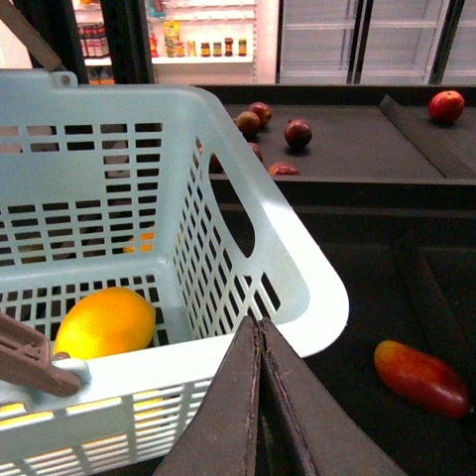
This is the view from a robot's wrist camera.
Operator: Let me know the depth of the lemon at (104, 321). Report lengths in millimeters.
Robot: It's 307 millimeters away.
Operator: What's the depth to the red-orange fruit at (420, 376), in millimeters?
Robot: 489 millimeters or so.
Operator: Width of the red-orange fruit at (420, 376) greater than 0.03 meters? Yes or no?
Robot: Yes
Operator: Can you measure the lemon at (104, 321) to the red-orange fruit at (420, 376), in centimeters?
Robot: Roughly 39.8 centimeters.
